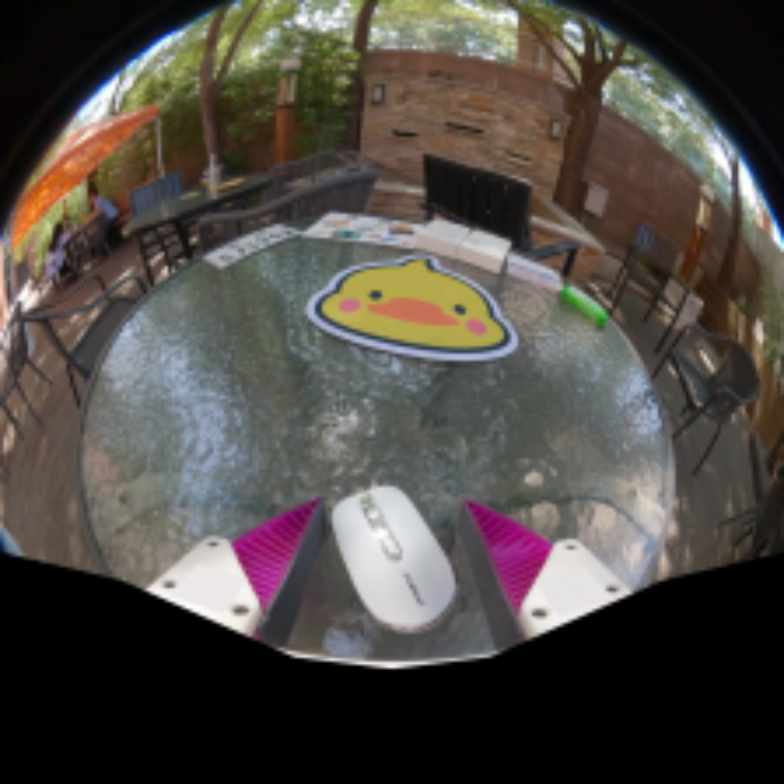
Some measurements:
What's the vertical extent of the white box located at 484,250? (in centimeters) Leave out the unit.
2.6
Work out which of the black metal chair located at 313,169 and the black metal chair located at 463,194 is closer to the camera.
black metal chair located at 463,194
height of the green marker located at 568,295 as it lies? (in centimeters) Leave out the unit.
1.5
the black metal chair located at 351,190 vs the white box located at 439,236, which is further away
black metal chair
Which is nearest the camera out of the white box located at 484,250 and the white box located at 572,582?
white box located at 572,582
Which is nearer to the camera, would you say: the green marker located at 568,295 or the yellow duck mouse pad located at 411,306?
yellow duck mouse pad
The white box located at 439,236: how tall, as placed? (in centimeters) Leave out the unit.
2.7
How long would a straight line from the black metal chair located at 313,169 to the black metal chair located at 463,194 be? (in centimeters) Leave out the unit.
158.8
